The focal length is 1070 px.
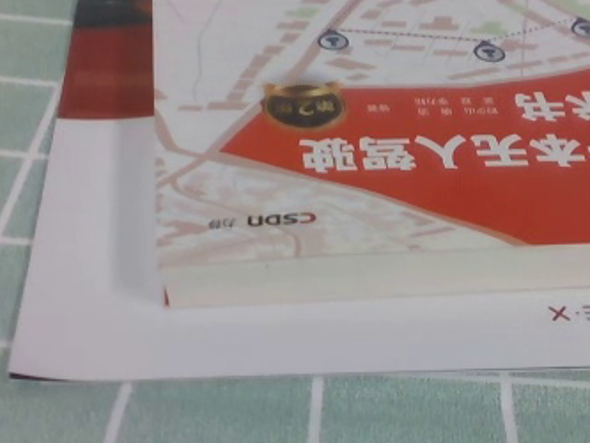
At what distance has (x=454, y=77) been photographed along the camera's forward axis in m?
0.378

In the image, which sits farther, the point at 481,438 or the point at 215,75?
the point at 215,75

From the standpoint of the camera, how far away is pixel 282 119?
362 mm

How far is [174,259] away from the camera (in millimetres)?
308

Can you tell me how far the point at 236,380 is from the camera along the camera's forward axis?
11.54 inches

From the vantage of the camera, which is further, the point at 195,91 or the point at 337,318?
the point at 195,91

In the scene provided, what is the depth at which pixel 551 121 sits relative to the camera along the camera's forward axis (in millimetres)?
354

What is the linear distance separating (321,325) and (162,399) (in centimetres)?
5.0

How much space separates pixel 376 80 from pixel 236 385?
0.135m

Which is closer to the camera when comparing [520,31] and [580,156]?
[580,156]

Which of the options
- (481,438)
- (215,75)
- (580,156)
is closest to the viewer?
(481,438)

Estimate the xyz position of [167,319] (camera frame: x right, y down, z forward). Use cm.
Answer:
(-3.7, 2.8, 31.1)

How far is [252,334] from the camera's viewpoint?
0.306 meters

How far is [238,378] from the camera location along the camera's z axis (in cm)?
29.4

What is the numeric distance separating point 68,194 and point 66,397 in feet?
0.287

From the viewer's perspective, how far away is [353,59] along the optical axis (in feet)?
1.282

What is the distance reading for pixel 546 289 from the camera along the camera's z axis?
313 millimetres

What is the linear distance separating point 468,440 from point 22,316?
0.132m

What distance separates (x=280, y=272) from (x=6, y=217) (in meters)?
0.099

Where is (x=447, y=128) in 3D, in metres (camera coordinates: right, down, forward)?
(0.050, -0.031, 0.352)

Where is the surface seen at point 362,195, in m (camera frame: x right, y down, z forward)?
(0.020, -0.008, 0.326)

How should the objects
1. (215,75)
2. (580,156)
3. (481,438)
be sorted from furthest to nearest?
1. (215,75)
2. (580,156)
3. (481,438)

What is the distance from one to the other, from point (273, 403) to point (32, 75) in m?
0.185
